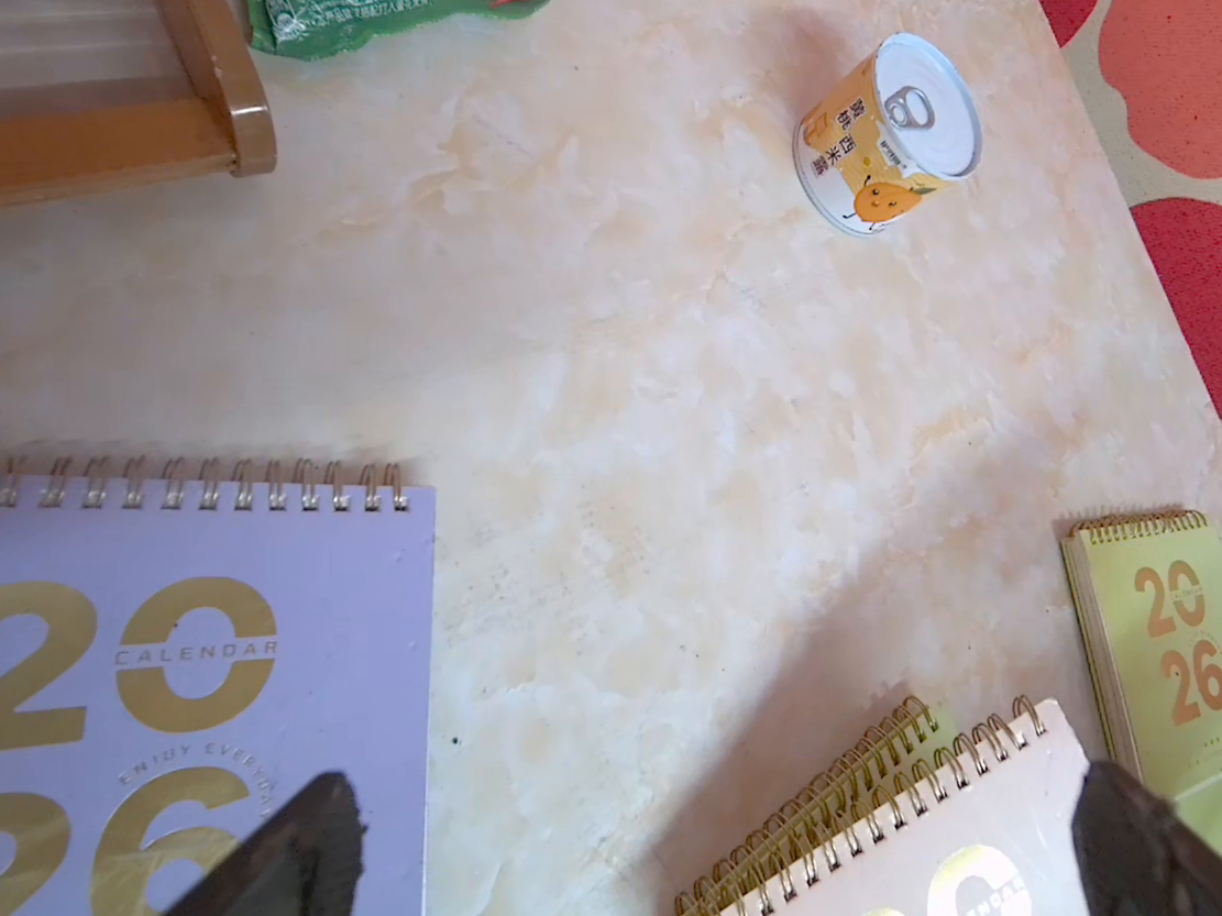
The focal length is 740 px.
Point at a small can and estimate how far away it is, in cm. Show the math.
Pixel: (891, 138)
Opposite edges: (803, 187), (964, 84)
Span in pixels = √((964 - 803)² + (187 - 84)²) = 191 px
Actual span ≈ 9.5 cm
Distance from the camera = focal length × actual span / span in pixels = 740 × 9.5 / 191 = 36.8 cm
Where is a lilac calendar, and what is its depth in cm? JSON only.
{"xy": [4, 687], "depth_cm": 17.5}
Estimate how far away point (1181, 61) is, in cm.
59.9
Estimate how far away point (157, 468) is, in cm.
21.3
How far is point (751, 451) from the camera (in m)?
0.324
